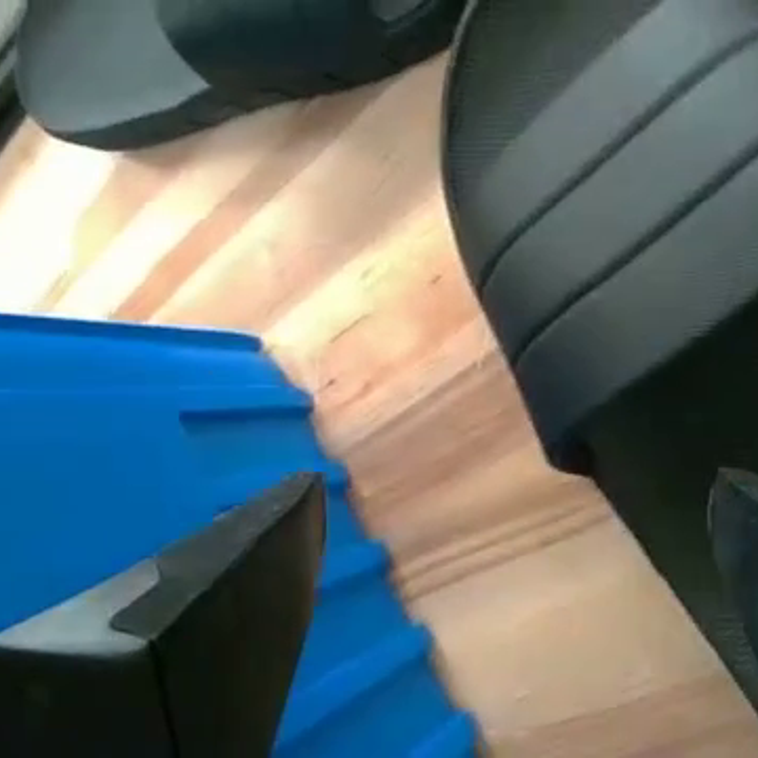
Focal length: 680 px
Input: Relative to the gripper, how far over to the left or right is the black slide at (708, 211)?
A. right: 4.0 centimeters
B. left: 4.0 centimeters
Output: A
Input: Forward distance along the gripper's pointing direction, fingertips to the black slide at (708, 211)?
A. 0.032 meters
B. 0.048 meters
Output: B
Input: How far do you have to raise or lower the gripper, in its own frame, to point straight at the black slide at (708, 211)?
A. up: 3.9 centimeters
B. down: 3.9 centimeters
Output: A
